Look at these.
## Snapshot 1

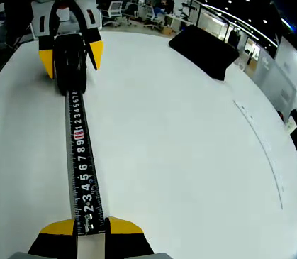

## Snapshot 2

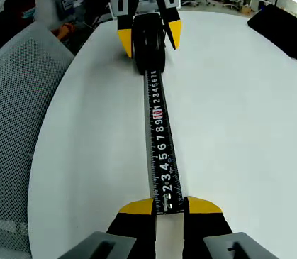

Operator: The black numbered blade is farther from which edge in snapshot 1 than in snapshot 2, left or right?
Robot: right
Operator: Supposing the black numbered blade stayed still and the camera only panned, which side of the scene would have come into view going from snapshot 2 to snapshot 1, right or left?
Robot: right
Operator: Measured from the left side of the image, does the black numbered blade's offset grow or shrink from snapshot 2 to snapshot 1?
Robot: shrink
